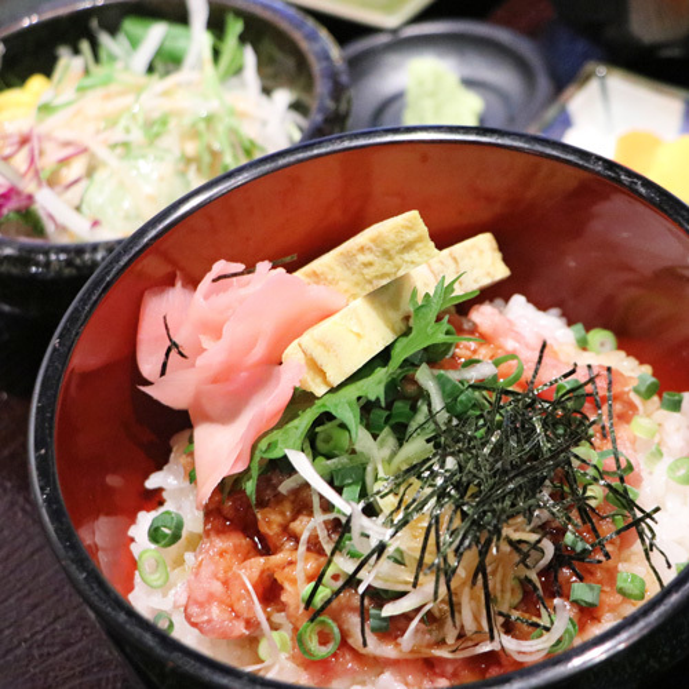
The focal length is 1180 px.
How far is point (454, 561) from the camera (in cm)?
24.3
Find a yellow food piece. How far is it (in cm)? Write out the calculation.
Location: (387, 313)
Edge pixels: (302, 379), (495, 244)
Span in pixels = √((495 - 302)² + (379 - 244)²) = 236 px
Real span ≈ 5.2 cm
Depth = focal length · real span / span in pixels = 1180 · 5.2 / 236 = 26.0 cm
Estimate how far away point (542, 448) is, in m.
0.252
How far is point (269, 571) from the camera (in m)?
0.253
